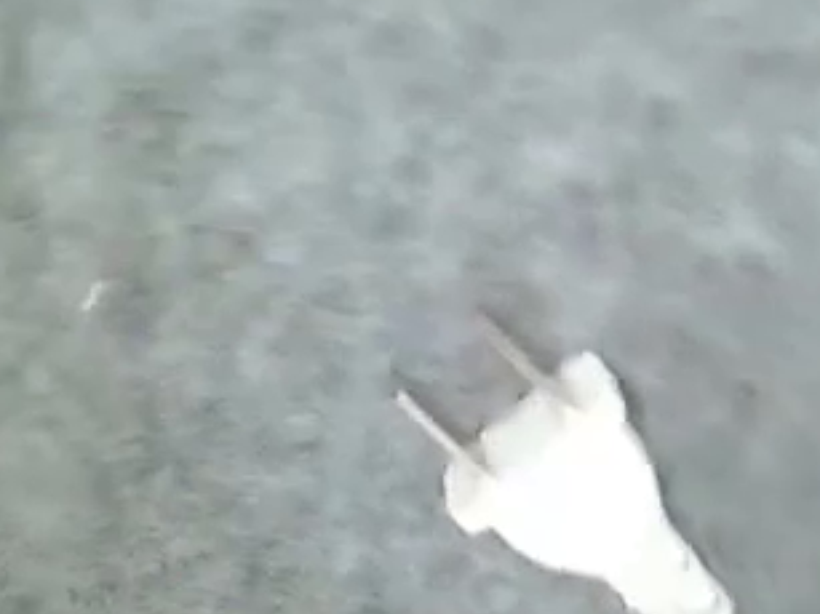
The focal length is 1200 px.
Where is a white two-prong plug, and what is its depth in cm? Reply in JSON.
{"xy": [556, 476], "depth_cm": 15.1}
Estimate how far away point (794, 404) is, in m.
0.146
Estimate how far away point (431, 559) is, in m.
0.157
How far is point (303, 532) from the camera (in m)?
0.156
